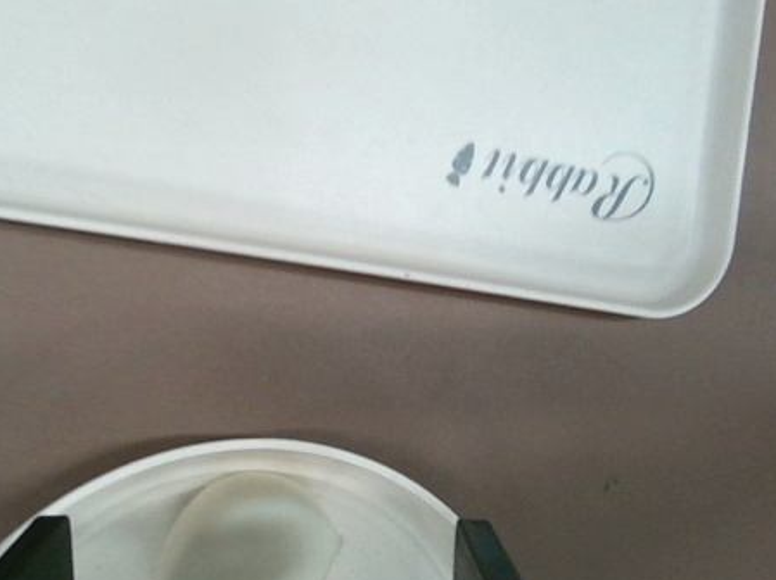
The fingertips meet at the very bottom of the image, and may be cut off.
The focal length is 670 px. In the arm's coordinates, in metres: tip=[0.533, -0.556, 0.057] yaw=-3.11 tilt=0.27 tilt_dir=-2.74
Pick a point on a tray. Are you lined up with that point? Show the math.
Tray: at (481, 88)
Where the gripper would land: (238, 514)
Gap right in the picture ≈ 0.091 m
Gap up in the picture ≈ 0.140 m
Picture right, in the arm's axes = (cos(yaw), sin(yaw)) = (cos(-3.11), sin(-3.11)) = (-1.000, -0.032)
Picture up, in the arm's axes = (-sin(yaw), cos(yaw)) = (0.032, -1.000)
Move = gap right × picture right + gap up × picture up = 0.091 × (-1.000, -0.032) + 0.140 × (0.032, -1.000) = (-0.087, -0.143) m
Target = tip + move = (0.533, -0.556) + (-0.087, -0.143) = (0.446, -0.699) m
Length of the move = √((-0.087)² + (-0.143)²) = 0.167 m
Lined up (within 0.02 m)? 0.167 ≥ 0.02, so no
